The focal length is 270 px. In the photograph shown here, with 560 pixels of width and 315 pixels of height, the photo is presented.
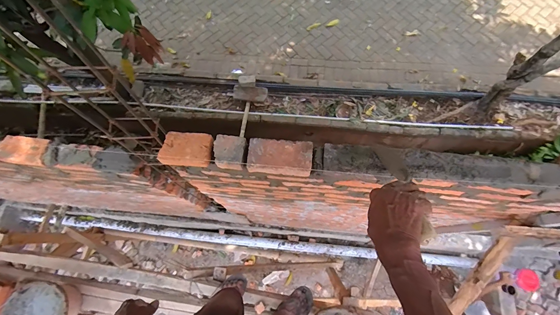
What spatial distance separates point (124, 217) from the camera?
8.160ft

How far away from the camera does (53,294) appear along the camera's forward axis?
3.471 ft

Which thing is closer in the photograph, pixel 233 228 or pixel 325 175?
pixel 325 175

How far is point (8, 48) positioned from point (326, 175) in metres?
2.332

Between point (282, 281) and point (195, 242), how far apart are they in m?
0.893

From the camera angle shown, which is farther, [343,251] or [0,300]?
[343,251]

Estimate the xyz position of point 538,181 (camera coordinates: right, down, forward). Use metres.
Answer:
(0.587, 0.055, 0.618)

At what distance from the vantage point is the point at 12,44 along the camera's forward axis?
5.920 feet

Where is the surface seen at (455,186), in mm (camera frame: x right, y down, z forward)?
(435, 71, 674)

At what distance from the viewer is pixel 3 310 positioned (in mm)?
1042

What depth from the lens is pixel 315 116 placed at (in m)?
2.901

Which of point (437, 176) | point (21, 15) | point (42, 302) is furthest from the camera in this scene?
point (21, 15)

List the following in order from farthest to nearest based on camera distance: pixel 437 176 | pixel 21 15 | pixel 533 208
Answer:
pixel 21 15, pixel 533 208, pixel 437 176

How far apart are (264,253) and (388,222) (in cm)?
172.6

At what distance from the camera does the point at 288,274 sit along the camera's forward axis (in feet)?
8.294

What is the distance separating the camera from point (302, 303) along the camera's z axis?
114.3 centimetres

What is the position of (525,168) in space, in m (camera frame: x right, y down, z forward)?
(0.565, 0.025, 0.624)

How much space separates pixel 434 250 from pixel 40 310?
269.6 centimetres

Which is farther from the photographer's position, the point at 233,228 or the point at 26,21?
the point at 233,228

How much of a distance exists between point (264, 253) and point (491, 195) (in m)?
1.571

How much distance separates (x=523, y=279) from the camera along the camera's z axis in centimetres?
187.4

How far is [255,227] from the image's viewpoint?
2.499 meters

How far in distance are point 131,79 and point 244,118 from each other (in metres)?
1.276
